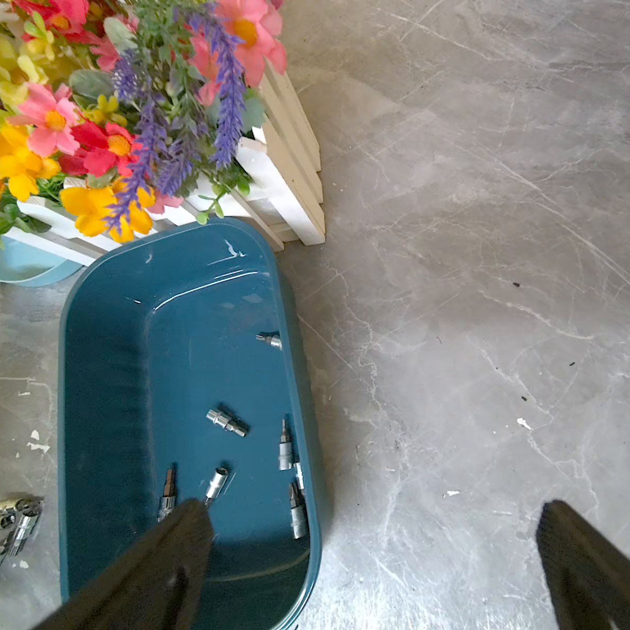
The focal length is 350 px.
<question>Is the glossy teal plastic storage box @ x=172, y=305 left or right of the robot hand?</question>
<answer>left</answer>
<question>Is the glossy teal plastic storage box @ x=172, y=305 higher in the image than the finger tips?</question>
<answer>yes</answer>
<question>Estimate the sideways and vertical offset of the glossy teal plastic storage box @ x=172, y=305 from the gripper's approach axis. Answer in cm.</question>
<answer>left by 17.5 cm and down by 4.4 cm</answer>
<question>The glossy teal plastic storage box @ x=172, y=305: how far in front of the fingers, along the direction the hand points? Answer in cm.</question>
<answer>22.0 cm</answer>
